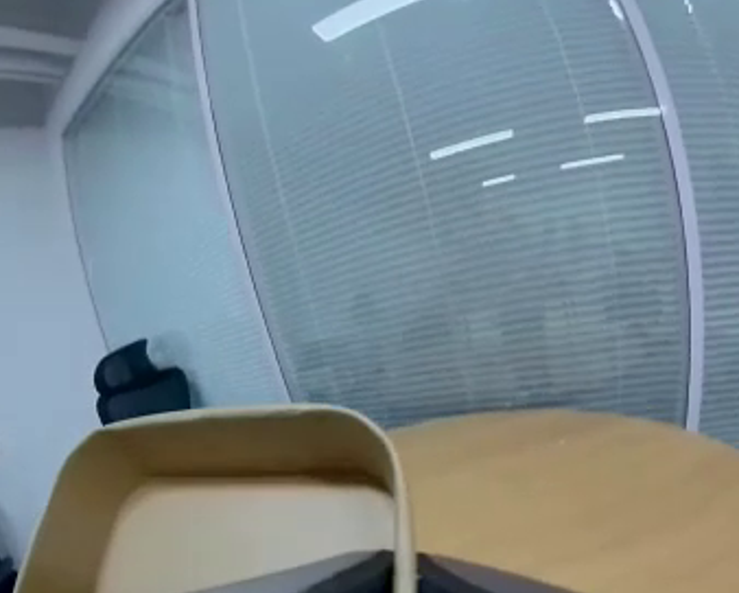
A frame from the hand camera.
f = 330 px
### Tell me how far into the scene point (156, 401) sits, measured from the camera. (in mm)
1118 mm.

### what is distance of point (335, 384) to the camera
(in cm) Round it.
91 cm.

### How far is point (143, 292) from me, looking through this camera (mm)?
1228 mm.

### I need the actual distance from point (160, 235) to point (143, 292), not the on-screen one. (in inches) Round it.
10 in.

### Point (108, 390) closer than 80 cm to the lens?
No.

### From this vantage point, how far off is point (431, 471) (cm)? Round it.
52 cm.

